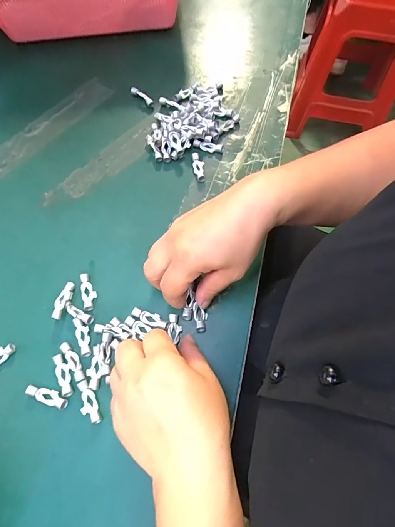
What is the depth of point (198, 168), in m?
0.35
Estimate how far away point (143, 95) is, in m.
0.40
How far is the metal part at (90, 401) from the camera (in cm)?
26.7
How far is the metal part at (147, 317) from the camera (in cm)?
29.5
